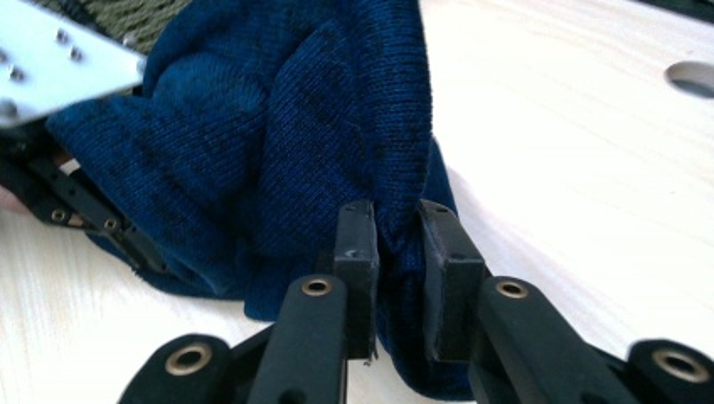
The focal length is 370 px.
* **point (457, 251) distance from lens (millimetres):** 75
* **point (347, 255) depth estimate (millimetres):** 75
* **camera depth of point (539, 283) (millimetres):** 208
* **point (216, 307) depth from viewpoint (millimetres):** 219
